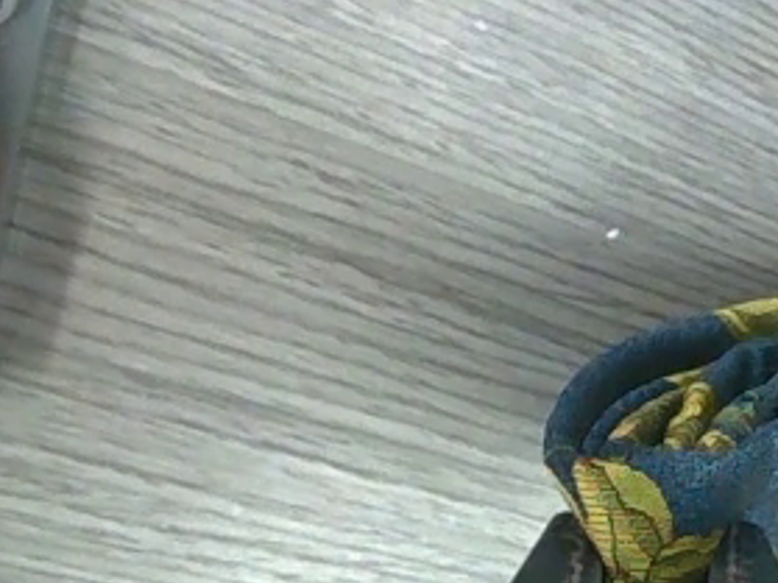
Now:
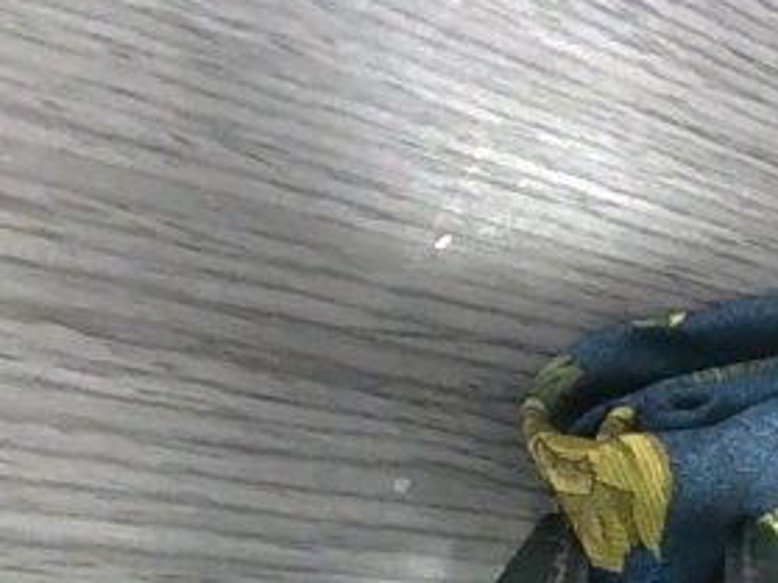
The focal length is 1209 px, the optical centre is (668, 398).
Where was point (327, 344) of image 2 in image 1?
[524, 300]
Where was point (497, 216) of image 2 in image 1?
[652, 218]
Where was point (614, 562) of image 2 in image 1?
moved
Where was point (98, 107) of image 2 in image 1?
[392, 119]
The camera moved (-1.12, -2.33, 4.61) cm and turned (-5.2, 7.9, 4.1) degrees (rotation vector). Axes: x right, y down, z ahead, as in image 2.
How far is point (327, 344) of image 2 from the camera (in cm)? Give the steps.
Match in image 1: (524, 300)
Lens distortion: small
Without the rotation = (524, 300) rotated by (5.2, -7.9, -4.1) degrees = (337, 201)
Shift in y = 201 - 344 = -143 px
Pixels from centre = 201 - 398 = -197 px
Depth = (focal length · move down - pixels from centre · move ahead) / shift = (1209 · (-2.33) - (-197) · 4.61) / (-143) = (-2816.97 - (-908.17)) / (-143) = -1908.8 / (-143) = 13.3 cm
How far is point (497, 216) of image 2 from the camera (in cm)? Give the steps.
Match in image 1: (652, 218)
Lens distortion: small
Without the rotation = (652, 218) rotated by (5.2, -7.9, -4.1) degrees = (465, 109)
Shift in y = 109 - 216 = -107 px
Pixels from centre = 109 - 398 = -289 px
Depth = (focal length · move down - pixels from centre · move ahead) / shift = (1209 · (-2.33) - (-289) · 4.61) / (-107) = (-2816.97 - (-1332.29)) / (-107) = -1484.68 / (-107) = 13.9 cm
